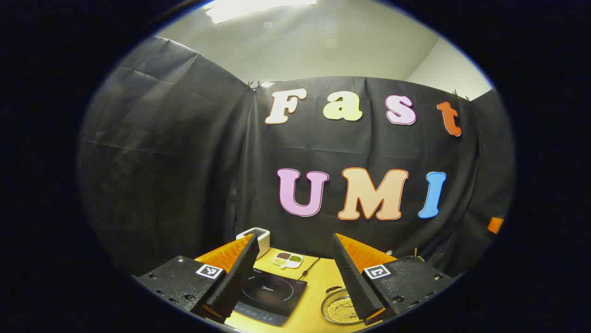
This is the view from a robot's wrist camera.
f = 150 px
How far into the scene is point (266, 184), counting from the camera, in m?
about 0.85 m
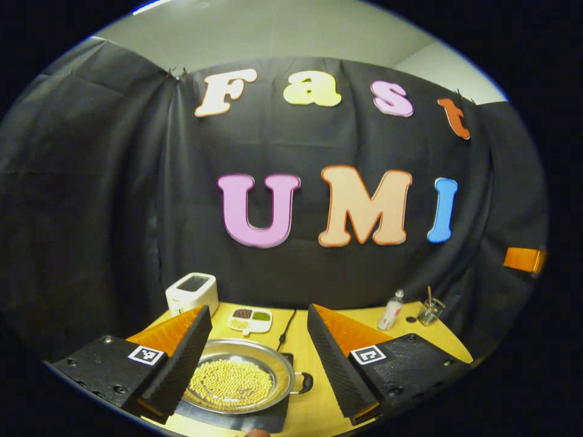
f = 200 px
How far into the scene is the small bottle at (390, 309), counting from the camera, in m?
about 0.52 m
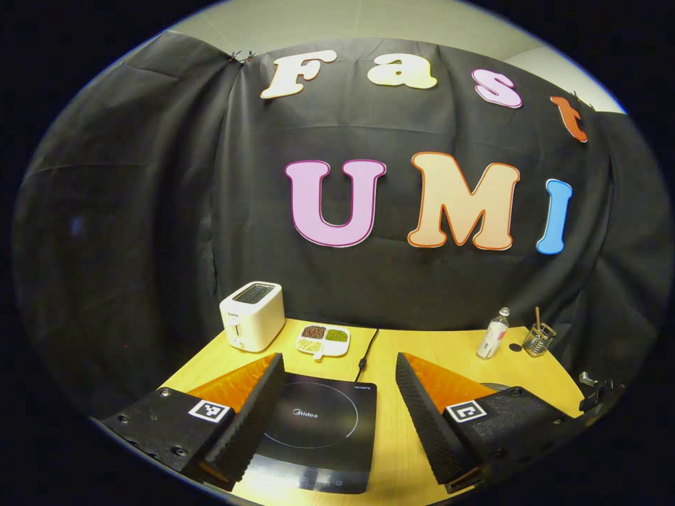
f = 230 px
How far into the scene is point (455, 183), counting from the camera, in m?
about 0.51 m
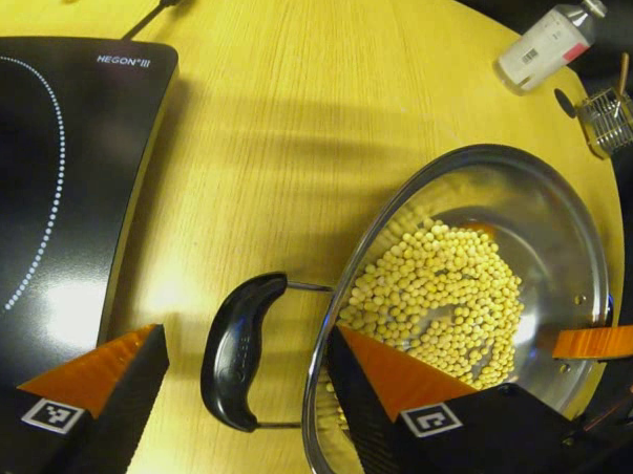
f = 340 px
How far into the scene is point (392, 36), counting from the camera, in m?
about 0.27 m
